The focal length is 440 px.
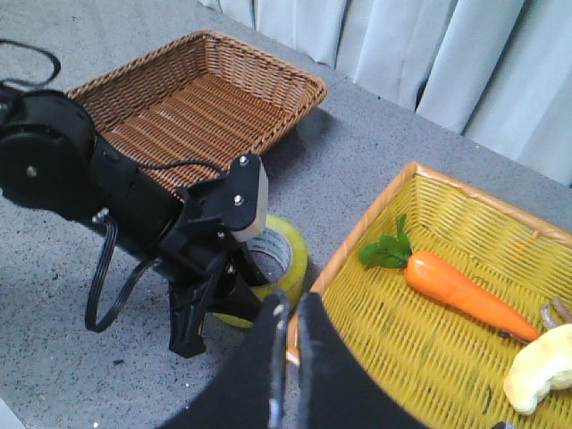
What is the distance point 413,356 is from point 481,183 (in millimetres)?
288

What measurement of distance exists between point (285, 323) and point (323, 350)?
1.5 cm

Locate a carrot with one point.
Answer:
(460, 286)

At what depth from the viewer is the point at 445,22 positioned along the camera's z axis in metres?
0.576

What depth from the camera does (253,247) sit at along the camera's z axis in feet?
1.595

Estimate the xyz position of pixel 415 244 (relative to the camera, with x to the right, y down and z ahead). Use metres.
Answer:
(0.144, 0.045, 0.503)

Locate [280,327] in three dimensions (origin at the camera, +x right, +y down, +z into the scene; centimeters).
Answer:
(-0.2, 2.6, 9.1)

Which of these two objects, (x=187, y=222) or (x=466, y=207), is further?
(x=466, y=207)

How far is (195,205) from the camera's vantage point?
31.7cm

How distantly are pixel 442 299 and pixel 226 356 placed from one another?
0.219 m

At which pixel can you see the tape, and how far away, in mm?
(288, 253), 443 mm

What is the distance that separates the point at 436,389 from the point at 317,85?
15.54 inches

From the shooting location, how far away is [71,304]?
1.402 feet

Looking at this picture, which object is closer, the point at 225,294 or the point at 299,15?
the point at 225,294

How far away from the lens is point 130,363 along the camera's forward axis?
0.396 metres

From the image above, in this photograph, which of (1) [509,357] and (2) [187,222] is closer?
(2) [187,222]

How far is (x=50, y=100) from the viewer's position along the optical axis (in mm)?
273

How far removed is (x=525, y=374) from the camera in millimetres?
389

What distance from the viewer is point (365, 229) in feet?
1.444
